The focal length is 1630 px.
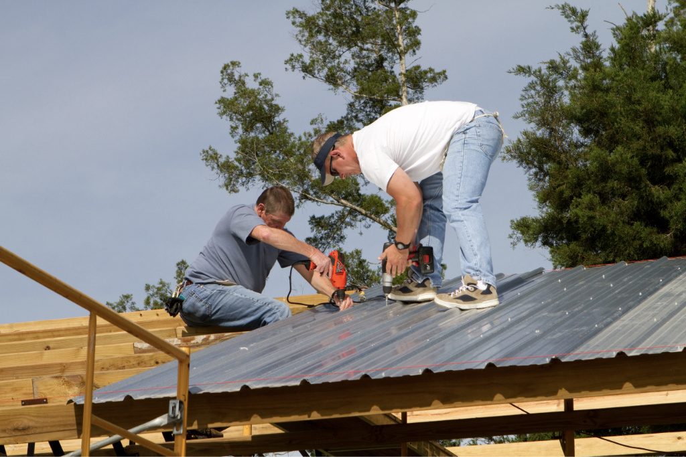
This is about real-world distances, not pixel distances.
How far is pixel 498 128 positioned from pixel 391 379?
3.85m

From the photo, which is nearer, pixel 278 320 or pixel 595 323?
pixel 595 323

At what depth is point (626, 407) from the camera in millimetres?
12812

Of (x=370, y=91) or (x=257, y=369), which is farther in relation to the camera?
(x=370, y=91)

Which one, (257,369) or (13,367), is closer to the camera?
(257,369)

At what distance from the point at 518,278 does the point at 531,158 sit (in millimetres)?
21884

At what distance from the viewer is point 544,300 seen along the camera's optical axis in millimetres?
12031

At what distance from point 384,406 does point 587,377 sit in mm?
1114

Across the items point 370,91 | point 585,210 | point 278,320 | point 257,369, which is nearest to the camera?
point 257,369

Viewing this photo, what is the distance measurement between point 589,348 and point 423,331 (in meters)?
2.20

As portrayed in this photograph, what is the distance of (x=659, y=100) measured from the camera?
3191 centimetres

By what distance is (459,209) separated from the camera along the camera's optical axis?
1124 centimetres

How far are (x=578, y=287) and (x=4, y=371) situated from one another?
4631 millimetres

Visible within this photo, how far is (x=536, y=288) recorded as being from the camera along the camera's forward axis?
44.3 ft

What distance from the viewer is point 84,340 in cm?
1428

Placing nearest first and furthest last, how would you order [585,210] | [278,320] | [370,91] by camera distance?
1. [278,320]
2. [585,210]
3. [370,91]

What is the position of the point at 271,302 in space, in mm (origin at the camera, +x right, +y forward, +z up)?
(-598, 13633, -623)

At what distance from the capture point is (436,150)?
11.7 metres

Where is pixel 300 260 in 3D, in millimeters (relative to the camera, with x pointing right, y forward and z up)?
(-377, 14437, -285)

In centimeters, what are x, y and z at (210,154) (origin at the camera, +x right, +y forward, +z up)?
(-363, 4437, 201)

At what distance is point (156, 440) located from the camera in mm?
14516

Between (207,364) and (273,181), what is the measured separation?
108ft

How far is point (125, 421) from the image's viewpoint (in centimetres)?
916
